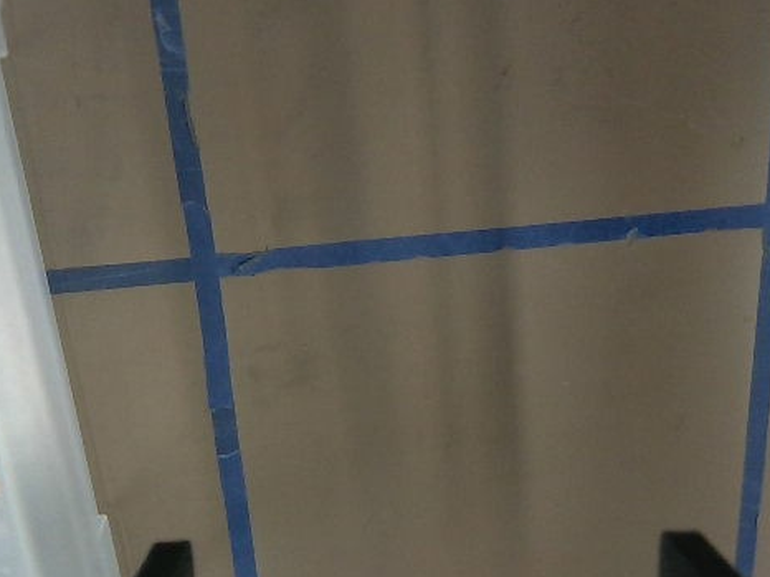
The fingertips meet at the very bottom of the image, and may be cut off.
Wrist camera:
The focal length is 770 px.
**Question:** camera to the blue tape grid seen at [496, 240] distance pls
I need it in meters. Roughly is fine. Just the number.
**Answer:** 0.31

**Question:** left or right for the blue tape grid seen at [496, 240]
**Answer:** right

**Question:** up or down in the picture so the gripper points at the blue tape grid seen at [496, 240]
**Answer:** up

